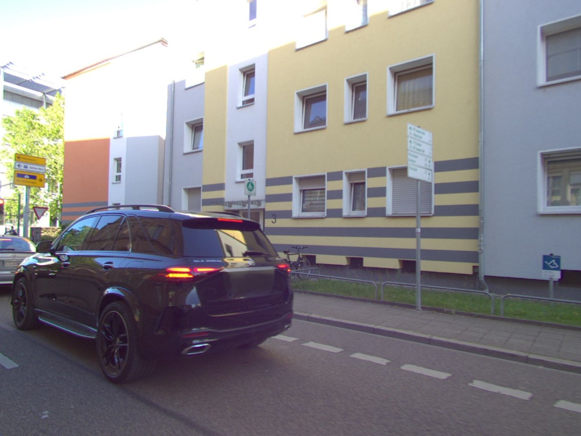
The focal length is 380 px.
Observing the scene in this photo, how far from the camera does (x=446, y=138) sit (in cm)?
984

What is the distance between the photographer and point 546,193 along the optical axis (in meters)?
8.91

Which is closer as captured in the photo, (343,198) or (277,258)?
(277,258)

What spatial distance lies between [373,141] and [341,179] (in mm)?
1393

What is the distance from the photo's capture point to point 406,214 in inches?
422

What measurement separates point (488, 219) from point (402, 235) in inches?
81.6

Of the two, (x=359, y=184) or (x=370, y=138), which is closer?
(x=370, y=138)

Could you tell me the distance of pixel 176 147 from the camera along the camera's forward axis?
1637 centimetres

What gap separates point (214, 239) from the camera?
3792 millimetres

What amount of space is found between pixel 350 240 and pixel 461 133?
3.98m

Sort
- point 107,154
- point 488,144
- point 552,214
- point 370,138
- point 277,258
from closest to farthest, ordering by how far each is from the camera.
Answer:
point 277,258
point 552,214
point 488,144
point 370,138
point 107,154

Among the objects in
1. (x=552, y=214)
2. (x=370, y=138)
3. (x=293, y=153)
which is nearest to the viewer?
(x=552, y=214)

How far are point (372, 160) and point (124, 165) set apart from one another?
17173 mm

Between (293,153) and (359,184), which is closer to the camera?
(359,184)

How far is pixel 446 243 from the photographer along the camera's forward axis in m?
9.80

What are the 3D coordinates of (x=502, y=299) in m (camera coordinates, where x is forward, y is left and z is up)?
(8.72, -4.69, -1.76)

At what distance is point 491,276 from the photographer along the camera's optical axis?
9159 millimetres

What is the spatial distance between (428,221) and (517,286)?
2415 mm

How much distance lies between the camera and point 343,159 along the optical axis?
1161cm

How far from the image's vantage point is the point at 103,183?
78.4ft

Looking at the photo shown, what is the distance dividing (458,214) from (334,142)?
4.14 metres

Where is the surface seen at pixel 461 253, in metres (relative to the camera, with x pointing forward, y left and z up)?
(9.57, -4.17, -0.84)

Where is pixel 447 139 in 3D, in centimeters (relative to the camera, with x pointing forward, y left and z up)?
(1009, -405, 196)
